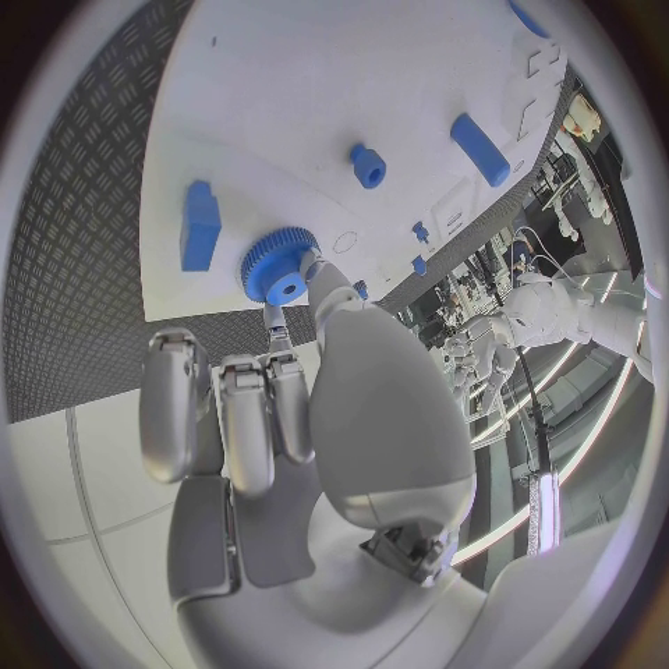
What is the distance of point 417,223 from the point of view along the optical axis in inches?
7.32

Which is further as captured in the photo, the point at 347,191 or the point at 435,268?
the point at 435,268

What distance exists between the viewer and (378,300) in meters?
0.405

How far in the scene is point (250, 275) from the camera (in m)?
0.109

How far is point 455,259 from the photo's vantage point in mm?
474

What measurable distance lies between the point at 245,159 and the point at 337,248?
0.107 metres

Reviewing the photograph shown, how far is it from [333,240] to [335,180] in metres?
0.062

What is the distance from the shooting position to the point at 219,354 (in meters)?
0.217

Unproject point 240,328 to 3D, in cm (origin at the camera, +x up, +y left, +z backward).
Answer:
(0.6, 9.6, -19.5)

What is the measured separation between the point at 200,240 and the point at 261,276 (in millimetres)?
58

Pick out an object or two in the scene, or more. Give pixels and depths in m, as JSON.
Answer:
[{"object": "gear", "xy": [279, 266], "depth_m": 0.115}]

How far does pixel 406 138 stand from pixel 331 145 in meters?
0.045

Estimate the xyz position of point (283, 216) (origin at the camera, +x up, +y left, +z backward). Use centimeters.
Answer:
(5.5, 2.6, -10.1)

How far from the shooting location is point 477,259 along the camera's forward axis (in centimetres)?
68.3

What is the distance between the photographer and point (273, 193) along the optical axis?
0.084 meters

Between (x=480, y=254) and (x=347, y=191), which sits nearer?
(x=347, y=191)

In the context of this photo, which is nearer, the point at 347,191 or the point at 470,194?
the point at 347,191

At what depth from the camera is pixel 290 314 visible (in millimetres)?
236
